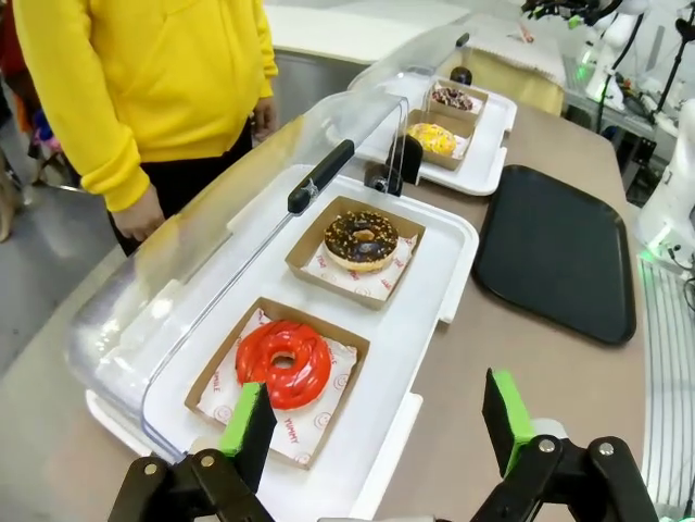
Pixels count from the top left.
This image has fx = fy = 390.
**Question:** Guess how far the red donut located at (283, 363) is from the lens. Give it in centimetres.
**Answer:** 37.8 centimetres

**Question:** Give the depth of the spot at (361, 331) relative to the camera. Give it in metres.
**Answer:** 0.431 metres

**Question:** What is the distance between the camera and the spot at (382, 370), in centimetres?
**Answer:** 39.9 centimetres

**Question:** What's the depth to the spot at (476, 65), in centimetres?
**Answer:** 134.7 centimetres

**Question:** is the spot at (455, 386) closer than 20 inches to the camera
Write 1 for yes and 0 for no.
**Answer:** 1

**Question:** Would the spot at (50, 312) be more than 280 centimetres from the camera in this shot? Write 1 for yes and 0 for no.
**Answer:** 0

